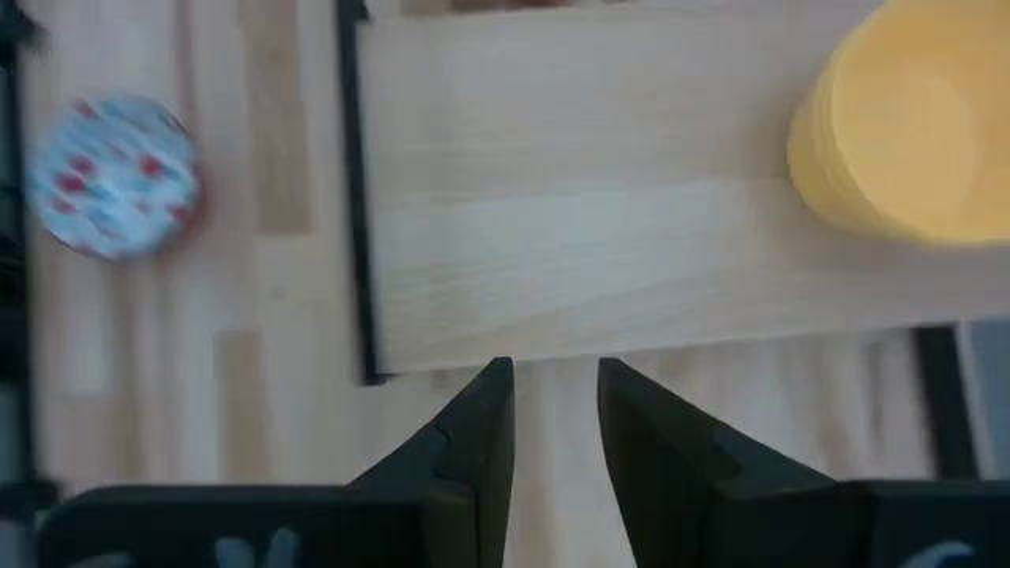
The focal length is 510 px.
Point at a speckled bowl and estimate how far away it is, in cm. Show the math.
Pixel: (115, 177)
Edge pixels: (79, 252), (155, 101)
Span in the image = √((155 − 79)² + (252 − 101)²) = 169 px
Real span ≈ 12.3 cm
Distance from the camera = focal length × real span ÷ span in the image = 510 × 12.3 ÷ 169 = 37.1 cm
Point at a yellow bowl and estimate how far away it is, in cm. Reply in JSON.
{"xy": [916, 133], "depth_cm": 25.0}
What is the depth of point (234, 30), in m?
0.438
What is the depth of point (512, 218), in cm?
28.0
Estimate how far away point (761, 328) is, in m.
0.278
